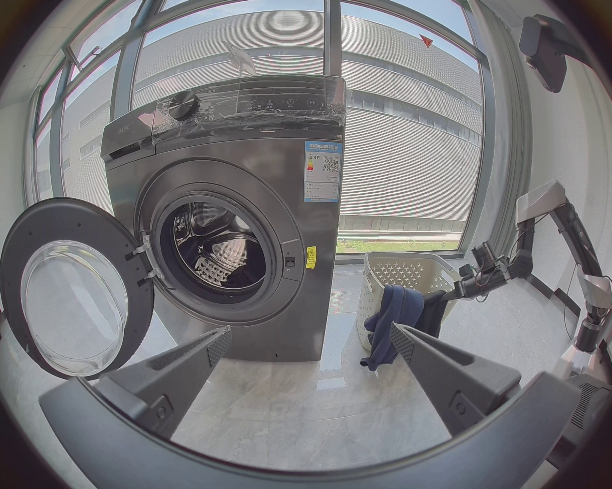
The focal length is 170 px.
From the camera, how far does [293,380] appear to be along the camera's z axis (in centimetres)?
50.9

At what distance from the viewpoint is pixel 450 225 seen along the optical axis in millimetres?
1278

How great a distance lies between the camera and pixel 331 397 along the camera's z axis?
453 millimetres

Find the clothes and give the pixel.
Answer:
[399, 312]

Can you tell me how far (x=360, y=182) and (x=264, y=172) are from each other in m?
0.939

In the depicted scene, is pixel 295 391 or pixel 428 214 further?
pixel 428 214

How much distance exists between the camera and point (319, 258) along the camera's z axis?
0.369m

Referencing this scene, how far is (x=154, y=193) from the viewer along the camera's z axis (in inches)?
11.53

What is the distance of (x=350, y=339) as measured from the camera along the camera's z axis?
67.2 centimetres

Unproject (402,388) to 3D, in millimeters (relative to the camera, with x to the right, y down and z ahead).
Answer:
(354, 531, 449)

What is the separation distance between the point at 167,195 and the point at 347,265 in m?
1.142

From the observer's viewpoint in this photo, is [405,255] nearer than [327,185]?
No

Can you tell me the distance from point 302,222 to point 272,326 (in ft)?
1.069

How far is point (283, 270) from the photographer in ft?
1.276

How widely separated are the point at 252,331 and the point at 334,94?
0.612m

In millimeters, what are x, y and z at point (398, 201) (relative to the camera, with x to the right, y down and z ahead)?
(684, -317, 1144)

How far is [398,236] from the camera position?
1286mm

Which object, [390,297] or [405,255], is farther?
[405,255]
